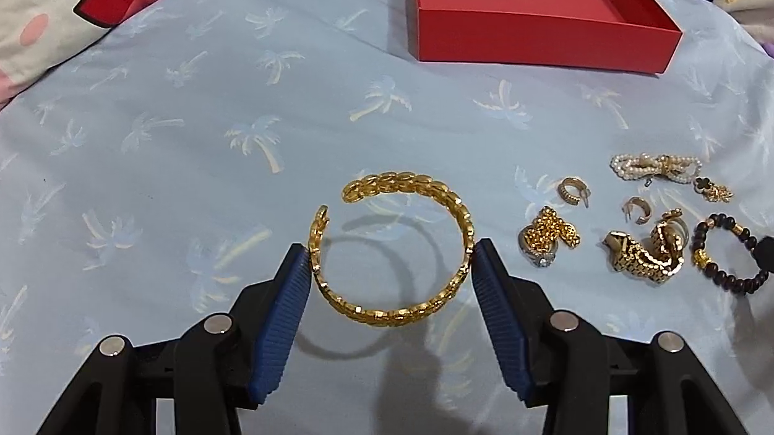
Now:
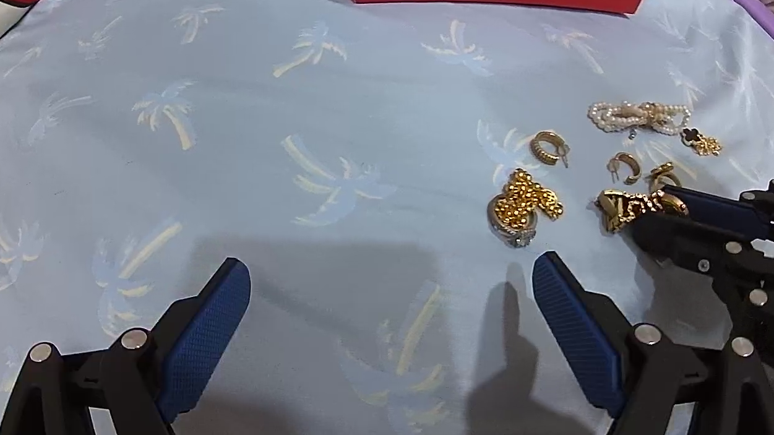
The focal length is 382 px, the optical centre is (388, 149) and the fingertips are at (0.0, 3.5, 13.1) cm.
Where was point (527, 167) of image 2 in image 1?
[554, 206]
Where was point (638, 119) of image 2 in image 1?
[653, 169]
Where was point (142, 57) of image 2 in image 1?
[230, 92]
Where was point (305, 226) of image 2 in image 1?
[373, 240]
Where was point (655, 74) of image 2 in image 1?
[677, 129]
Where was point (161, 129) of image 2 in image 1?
[252, 154]
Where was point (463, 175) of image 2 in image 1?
[500, 208]
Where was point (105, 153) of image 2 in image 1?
[200, 169]
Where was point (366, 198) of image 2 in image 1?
[422, 222]
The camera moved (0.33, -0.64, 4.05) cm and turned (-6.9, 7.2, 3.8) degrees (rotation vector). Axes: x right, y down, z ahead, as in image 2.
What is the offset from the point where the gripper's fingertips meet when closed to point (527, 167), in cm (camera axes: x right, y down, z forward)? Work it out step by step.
Same point in image 1: (554, 206)
Lens distortion: too large to triangulate
Depth by eye ≈ 16.2 cm
Right of the camera ≈ 6.2 cm
Down from the camera ≈ 0.8 cm
Offset = (right, down, depth) − fingertips = (6.2, 0.8, 16.2) − (0.0, 3.5, 13.1) = (6.2, -2.7, 3.1) cm
Between the fingers? no
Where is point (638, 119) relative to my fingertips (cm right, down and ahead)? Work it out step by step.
Same point in image 1: (653, 169)
Lens distortion: too large to triangulate
Depth by eye ≈ 17.9 cm
Right of the camera ≈ 13.9 cm
Down from the camera ≈ -1.7 cm
Offset = (right, down, depth) − fingertips = (13.9, -1.7, 17.9) − (0.0, 3.5, 13.1) = (13.9, -5.2, 4.8) cm
Between the fingers? no
